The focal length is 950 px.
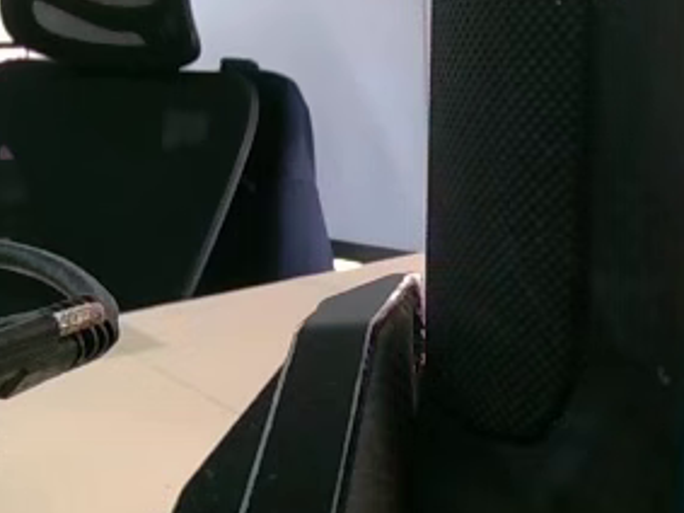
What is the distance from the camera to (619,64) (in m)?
0.067

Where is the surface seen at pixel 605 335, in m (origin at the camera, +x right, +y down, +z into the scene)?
(0.021, 0.006, 0.072)

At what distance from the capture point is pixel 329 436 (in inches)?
2.75

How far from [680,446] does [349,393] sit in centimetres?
2.6

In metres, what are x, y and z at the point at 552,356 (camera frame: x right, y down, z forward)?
(0.017, 0.008, 0.074)

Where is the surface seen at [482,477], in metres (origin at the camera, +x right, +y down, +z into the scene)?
(0.012, 0.019, 0.080)

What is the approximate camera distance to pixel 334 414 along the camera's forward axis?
72 mm

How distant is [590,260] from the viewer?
0.071 metres

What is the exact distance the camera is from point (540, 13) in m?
0.070

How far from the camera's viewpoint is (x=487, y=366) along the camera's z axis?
0.078 metres

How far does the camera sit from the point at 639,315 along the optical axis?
0.070 metres

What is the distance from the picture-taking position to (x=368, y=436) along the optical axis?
7.3cm

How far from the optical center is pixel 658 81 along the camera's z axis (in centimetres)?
6.6

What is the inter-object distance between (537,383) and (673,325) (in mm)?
12
